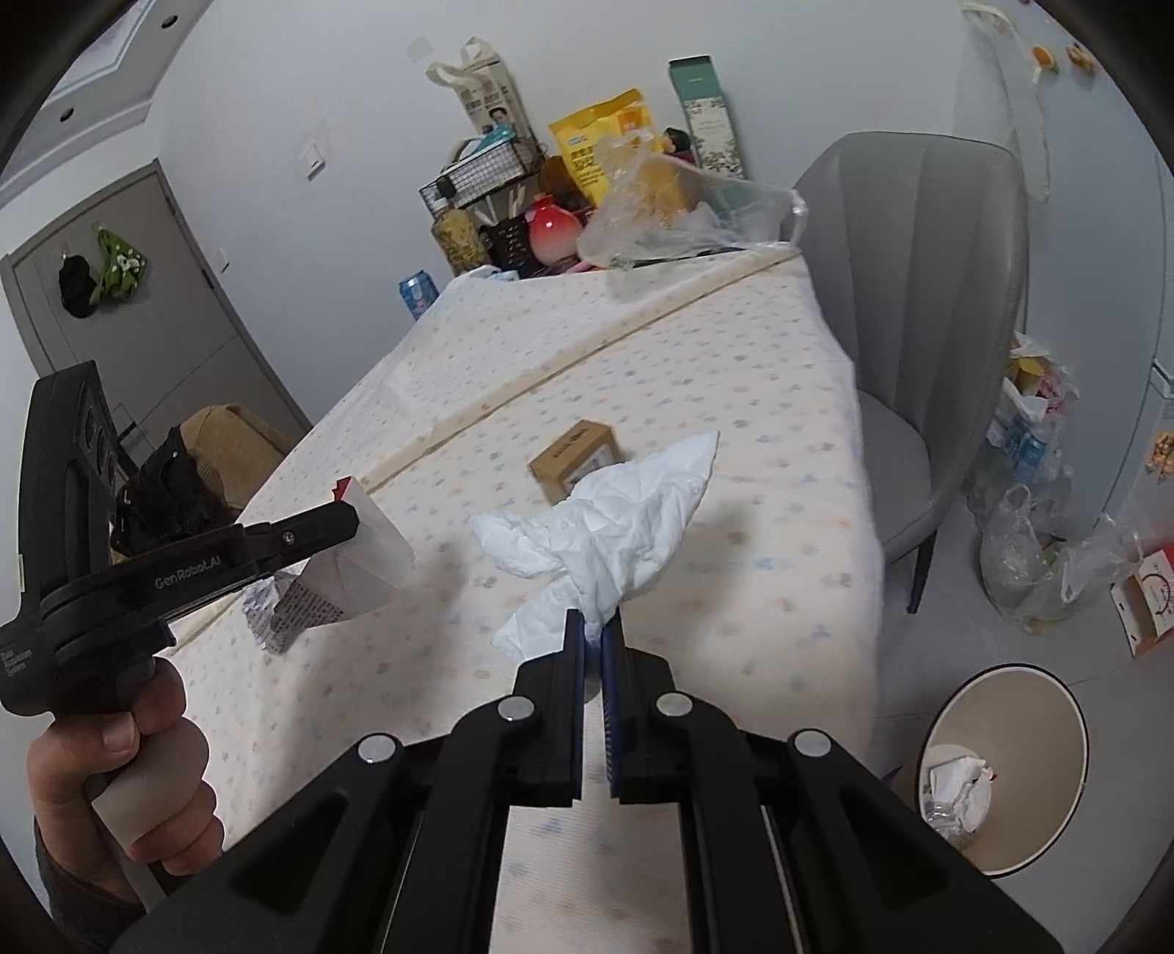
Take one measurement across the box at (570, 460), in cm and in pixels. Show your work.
Real size ≈ 4.9 cm
Endpoints: (539, 482), (612, 433)
Apparent size = √((612 − 539)² + (482 − 433)²) = 88 px
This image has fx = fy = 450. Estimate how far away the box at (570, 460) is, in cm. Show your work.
Depth = focal length × real size / apparent size = 450 × 4.9 / 88 = 25.1 cm
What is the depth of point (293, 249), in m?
1.114
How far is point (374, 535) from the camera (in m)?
0.204
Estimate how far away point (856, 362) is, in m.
0.664
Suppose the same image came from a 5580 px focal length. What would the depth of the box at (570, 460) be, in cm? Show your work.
Depth = focal length × real size / apparent size = 5580 × 4.9 / 88 = 310.7 cm
